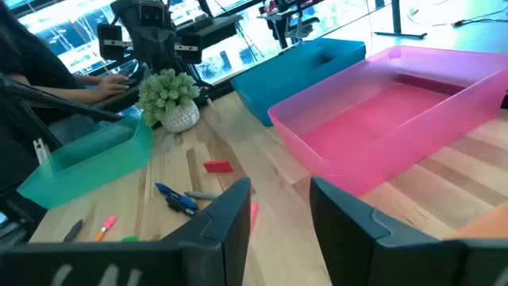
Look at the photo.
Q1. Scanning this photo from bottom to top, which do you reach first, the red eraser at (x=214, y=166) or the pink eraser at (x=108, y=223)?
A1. the pink eraser

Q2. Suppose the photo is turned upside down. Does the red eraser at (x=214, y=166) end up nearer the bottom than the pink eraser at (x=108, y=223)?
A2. yes

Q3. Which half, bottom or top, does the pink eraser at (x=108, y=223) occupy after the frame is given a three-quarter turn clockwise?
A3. bottom

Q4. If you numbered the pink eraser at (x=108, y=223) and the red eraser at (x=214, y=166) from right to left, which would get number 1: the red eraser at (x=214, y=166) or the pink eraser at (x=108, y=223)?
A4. the red eraser

